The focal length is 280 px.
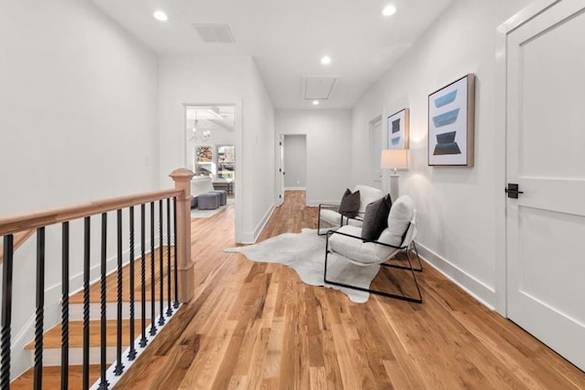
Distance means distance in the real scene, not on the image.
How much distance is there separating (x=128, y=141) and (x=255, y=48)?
6.61 ft

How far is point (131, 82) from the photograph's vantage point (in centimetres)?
339

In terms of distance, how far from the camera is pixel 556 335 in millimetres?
1650

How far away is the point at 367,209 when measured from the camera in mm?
2749

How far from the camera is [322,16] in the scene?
9.58ft

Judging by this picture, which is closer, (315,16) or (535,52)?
(535,52)

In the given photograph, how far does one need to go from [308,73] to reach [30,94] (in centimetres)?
371

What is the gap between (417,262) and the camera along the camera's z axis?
10.6 ft

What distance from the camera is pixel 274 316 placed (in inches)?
82.7

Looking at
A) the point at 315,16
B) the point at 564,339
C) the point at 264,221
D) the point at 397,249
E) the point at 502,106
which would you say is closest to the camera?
the point at 564,339

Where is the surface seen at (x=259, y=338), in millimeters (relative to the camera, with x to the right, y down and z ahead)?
(-216, 937, 1830)

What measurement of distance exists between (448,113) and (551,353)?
6.59 feet

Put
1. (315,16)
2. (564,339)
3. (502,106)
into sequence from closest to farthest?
(564,339) → (502,106) → (315,16)

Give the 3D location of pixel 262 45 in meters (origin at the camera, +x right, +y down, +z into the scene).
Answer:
(-0.40, -1.96, 3.62)

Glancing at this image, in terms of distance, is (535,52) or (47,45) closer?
(535,52)

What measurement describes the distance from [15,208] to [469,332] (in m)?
3.29

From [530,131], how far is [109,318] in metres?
3.67

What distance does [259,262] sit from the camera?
3.27m

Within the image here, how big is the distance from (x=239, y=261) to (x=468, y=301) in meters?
2.31

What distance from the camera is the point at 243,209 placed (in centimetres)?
412

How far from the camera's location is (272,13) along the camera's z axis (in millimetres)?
2863

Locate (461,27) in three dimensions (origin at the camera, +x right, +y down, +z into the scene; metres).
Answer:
(1.54, -1.52, 2.52)

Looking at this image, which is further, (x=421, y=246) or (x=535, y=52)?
(x=421, y=246)
